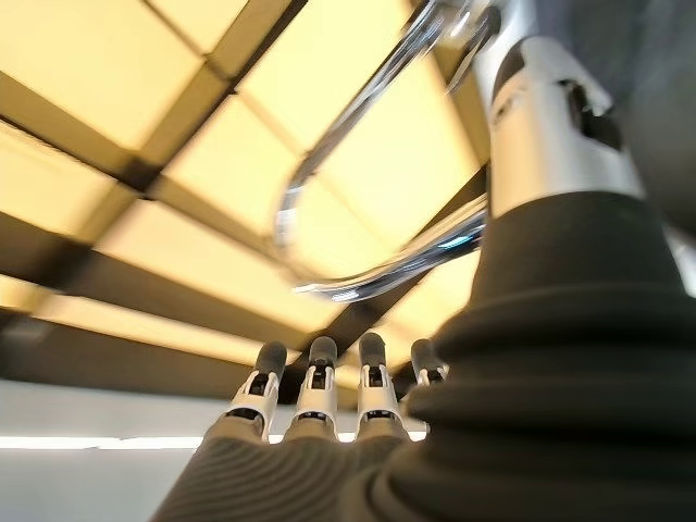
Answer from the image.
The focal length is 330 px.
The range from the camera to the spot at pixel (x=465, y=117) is 575 millimeters.
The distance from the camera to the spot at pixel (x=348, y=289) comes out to 317 millimeters.
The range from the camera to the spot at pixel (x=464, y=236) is 281 millimeters.
